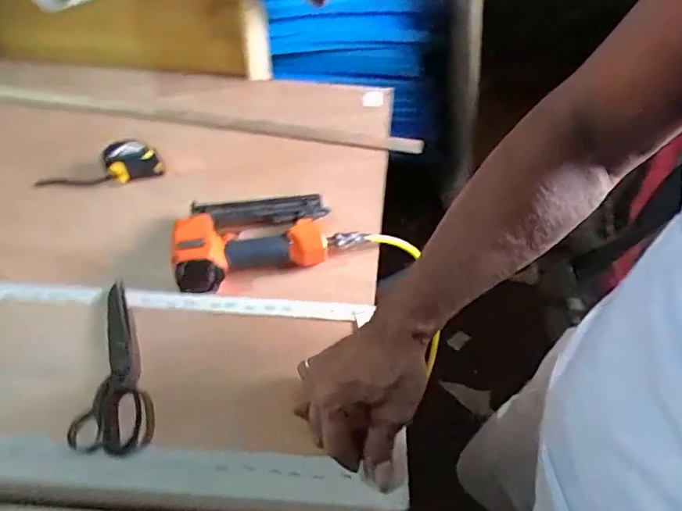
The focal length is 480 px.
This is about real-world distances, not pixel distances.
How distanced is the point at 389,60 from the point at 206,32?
526mm

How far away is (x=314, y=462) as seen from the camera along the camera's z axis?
40.4cm

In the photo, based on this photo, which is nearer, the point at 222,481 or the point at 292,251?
the point at 222,481

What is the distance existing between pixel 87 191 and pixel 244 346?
1.380 feet

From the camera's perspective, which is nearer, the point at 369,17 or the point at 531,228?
the point at 531,228

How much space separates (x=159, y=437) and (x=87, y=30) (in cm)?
93.6

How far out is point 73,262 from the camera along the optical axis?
0.681m

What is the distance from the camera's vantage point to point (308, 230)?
0.643 meters

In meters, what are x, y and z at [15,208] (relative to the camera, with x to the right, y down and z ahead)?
(-0.484, -0.070, 0.715)

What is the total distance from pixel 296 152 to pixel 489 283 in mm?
525

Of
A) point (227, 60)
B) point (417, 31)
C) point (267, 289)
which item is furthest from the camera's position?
point (417, 31)

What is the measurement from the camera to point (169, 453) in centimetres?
40.3

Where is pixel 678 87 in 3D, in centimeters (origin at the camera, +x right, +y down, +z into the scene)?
(23.0, -11.4, 32.8)

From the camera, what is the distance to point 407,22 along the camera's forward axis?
1303 mm

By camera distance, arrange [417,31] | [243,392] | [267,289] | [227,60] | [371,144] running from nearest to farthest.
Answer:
[243,392] < [267,289] < [371,144] < [227,60] < [417,31]

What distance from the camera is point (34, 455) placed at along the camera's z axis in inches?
15.50

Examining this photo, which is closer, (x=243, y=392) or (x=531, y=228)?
(x=531, y=228)

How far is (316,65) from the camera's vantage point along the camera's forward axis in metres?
1.305

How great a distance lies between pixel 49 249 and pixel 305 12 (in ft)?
2.813

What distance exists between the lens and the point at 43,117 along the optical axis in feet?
3.076

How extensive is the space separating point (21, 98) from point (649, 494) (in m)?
1.160

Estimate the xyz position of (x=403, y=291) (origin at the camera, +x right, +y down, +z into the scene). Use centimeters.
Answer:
(5.1, 2.9, 38.9)

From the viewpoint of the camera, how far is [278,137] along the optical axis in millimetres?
858
